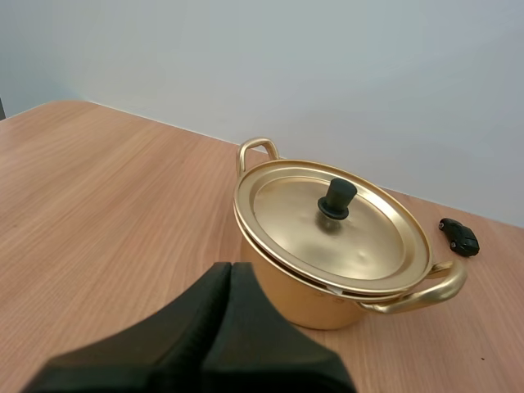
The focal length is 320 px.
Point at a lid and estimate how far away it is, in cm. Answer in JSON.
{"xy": [366, 247], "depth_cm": 23.4}
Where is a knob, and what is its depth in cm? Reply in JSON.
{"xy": [333, 205], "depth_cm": 24.7}
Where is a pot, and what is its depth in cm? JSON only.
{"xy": [337, 253], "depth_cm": 22.1}
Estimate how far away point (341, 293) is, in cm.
19.3
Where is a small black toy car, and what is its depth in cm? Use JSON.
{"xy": [461, 237], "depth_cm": 39.6}
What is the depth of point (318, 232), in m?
0.233
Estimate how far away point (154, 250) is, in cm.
28.4
